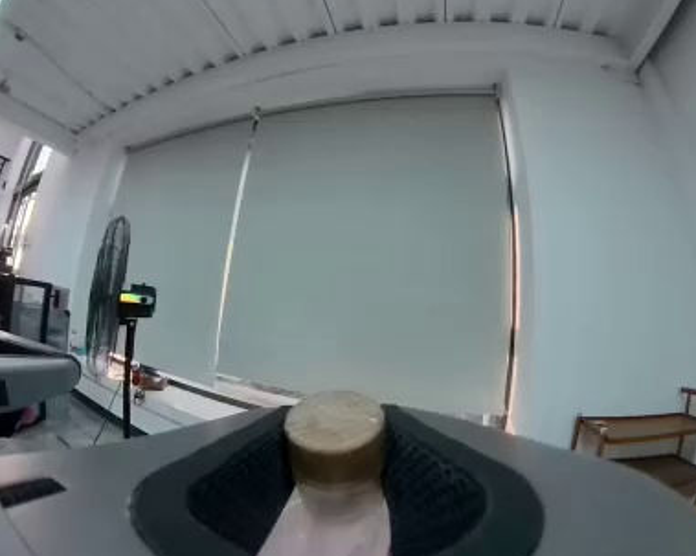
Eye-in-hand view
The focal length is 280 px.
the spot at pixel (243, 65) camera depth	1.69 metres
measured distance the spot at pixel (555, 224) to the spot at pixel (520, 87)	0.86 metres
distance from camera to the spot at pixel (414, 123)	1.60 metres
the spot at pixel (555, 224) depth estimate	1.15 metres
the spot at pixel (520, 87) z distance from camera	1.26 metres
